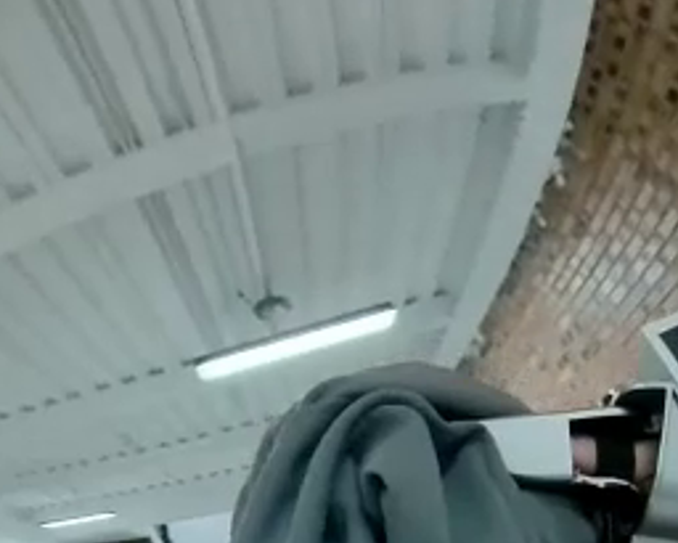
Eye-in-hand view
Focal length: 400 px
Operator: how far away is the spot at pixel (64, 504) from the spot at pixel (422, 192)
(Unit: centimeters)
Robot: about 512.4 cm
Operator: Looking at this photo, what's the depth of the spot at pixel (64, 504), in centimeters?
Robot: about 355.3 cm
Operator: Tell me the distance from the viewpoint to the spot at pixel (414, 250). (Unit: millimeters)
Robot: about 2844 mm
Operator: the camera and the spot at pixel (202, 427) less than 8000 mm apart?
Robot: yes
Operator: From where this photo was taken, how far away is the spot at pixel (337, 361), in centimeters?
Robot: about 362.1 cm
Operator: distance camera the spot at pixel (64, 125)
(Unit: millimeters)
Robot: about 1388 mm
